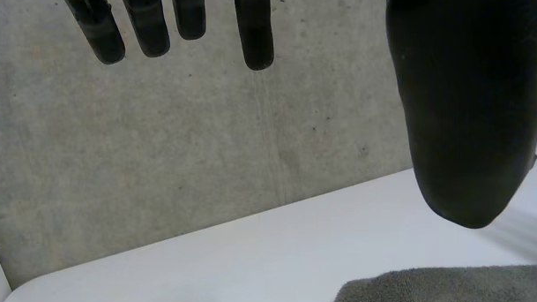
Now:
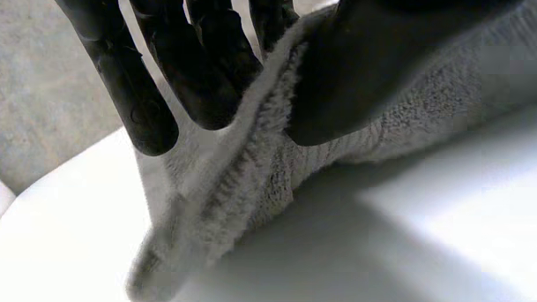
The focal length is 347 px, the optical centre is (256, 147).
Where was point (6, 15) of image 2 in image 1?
[57, 186]
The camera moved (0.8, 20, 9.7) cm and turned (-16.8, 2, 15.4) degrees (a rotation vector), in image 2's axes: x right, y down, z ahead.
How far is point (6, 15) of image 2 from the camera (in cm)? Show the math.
In image 1: (57, 186)
Lens distortion: small
With the camera's turn undone = (57, 186) rotated by (16.8, -2, -15.4) degrees = (47, 139)
Parallax in y = 139 - 15 = 124 px
Pixels from centre = 139 - 147 = -8 px
Depth = (focal length * move down - pixels from centre * move ahead) / parallax = (347 * 20 - (-8) * 9.7) / 124 = (6940 - (-77.6)) / 124 = 7017.6 / 124 = 56.6 cm
